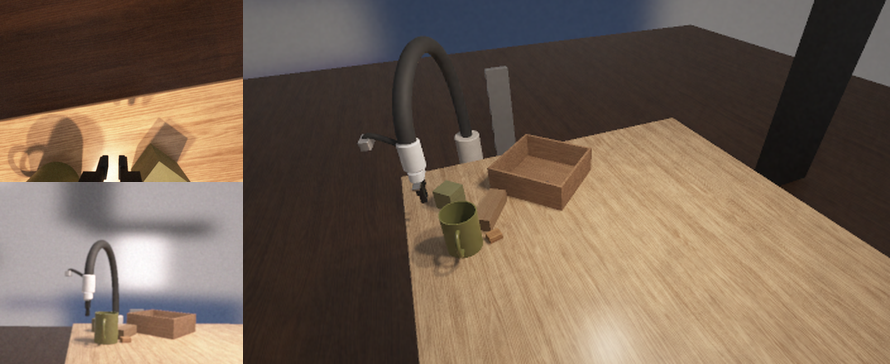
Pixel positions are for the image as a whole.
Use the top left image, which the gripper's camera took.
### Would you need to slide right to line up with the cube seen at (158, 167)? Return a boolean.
True

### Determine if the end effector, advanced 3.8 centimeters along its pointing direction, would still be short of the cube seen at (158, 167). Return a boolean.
False

